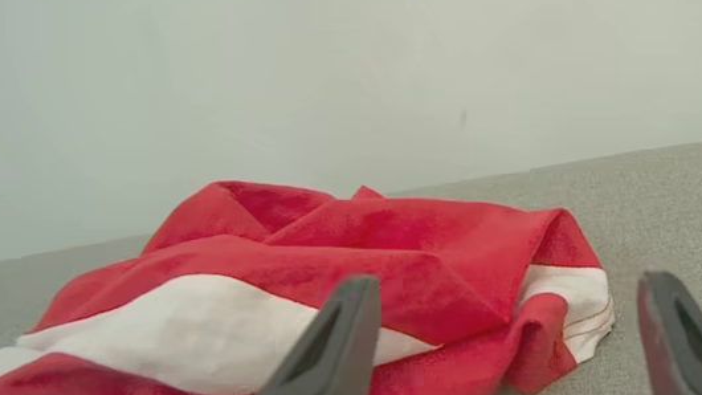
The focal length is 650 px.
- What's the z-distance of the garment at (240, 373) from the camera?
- 0.217m
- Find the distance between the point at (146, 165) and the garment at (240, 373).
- 0.564m
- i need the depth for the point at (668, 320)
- 0.089m
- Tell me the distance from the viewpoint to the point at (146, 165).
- 0.750m
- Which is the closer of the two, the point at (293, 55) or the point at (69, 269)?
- The point at (69, 269)
